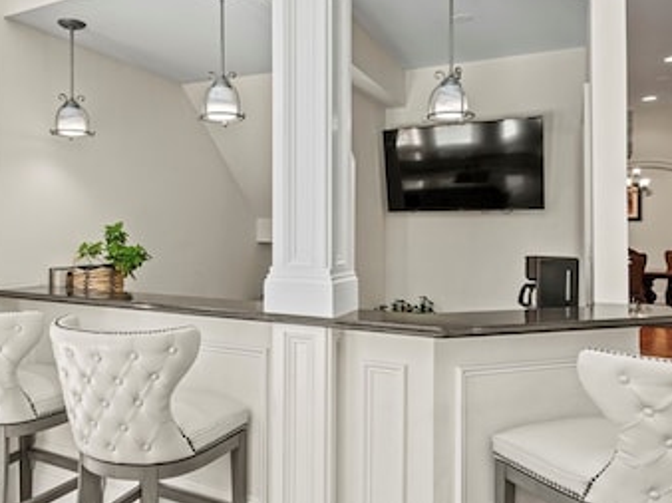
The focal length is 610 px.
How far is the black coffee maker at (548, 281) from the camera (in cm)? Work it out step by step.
Edges: (519, 288), (579, 288)
Physical size ≈ 24.4 cm
Apparent size = 579 - 519 = 60 px
Distance from the camera = focal length · physical size / apparent size = 610 · 24.4 / 60 = 248.1 cm
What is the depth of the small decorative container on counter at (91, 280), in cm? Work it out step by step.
Edges: (48, 280), (125, 280)
Physical size ≈ 37.5 cm
Apparent size = 125 - 48 = 77 px
Distance from the camera = focal length · physical size / apparent size = 610 · 37.5 / 77 = 297.1 cm
